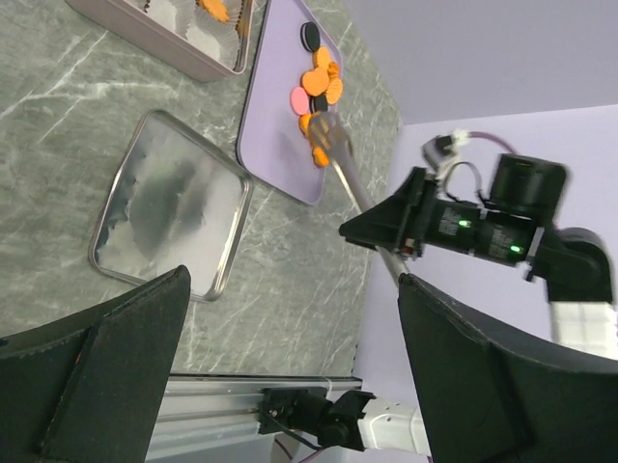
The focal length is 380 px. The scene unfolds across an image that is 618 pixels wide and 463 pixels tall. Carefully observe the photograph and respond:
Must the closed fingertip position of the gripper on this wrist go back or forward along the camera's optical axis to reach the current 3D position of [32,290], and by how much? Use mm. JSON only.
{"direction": "forward", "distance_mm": 177}

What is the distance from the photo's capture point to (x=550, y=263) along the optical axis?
0.371m

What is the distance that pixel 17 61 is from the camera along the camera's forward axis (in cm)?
30.7

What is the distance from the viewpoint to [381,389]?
89.2cm

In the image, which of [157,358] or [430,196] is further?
[430,196]

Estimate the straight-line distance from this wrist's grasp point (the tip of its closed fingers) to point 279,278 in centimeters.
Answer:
47.9

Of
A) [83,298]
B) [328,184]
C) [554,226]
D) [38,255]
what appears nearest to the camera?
[38,255]

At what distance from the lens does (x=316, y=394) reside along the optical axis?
28.10 inches

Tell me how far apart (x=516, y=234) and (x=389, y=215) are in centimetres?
13.5

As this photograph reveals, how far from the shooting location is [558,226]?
81.2 cm

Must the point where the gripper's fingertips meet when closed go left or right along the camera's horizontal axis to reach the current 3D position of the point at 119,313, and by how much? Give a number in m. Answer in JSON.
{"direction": "left", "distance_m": 0.043}

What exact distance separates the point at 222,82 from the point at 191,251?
22.3 centimetres

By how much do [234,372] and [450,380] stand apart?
501mm

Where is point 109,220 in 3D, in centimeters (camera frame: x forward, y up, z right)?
(37.9, 1.4, -20.0)

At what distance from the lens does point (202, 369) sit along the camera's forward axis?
1.623ft

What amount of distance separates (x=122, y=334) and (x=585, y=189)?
97.1 centimetres

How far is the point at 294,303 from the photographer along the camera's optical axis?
66.4 cm

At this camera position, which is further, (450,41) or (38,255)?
(450,41)

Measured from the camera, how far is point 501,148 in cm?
92.8

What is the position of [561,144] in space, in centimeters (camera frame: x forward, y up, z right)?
(86.1, 20.7, 58.4)

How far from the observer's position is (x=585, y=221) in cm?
78.9

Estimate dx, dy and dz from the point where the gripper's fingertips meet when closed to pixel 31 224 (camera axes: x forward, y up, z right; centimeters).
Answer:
(17.3, 2.6, -23.2)

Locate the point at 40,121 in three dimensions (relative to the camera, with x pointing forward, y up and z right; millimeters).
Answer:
(323, 98, -231)

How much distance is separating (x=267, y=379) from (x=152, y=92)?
452 mm

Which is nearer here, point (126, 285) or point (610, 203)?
point (126, 285)

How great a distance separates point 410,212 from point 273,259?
0.253m

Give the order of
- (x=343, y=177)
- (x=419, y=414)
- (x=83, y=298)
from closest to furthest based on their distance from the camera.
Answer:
(x=83, y=298) → (x=343, y=177) → (x=419, y=414)
